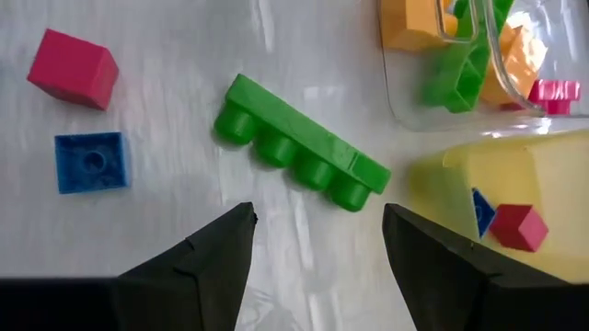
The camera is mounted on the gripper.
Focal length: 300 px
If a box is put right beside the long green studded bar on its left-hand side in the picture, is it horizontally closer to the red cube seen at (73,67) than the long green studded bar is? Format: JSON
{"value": "yes"}
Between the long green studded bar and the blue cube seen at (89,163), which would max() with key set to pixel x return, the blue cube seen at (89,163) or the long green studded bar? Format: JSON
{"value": "the long green studded bar"}
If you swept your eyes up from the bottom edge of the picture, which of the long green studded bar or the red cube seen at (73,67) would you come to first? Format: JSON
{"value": "the long green studded bar"}
